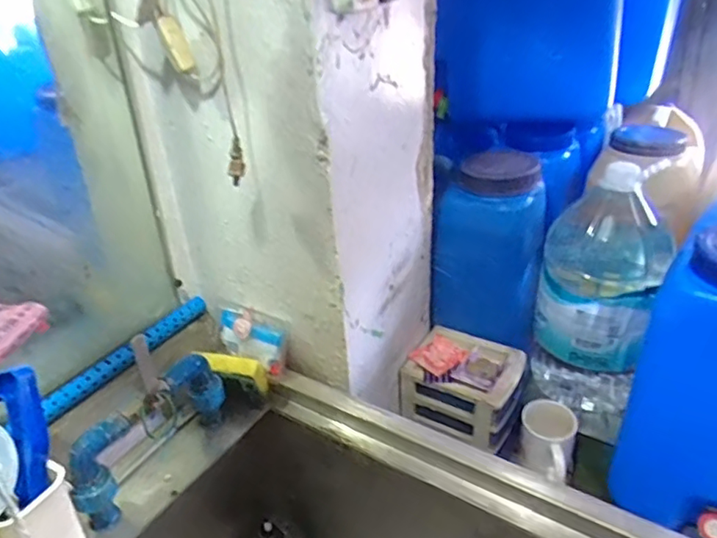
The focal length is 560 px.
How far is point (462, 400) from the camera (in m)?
0.862
